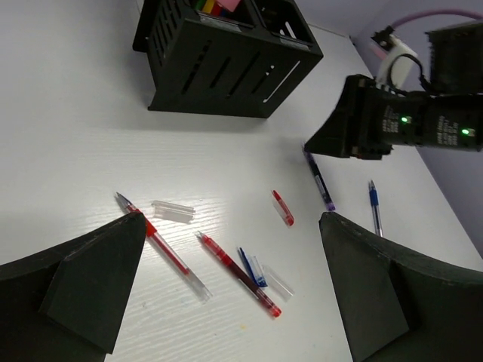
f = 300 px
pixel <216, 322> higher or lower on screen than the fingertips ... lower
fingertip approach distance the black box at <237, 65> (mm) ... 230
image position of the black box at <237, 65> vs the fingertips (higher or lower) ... higher
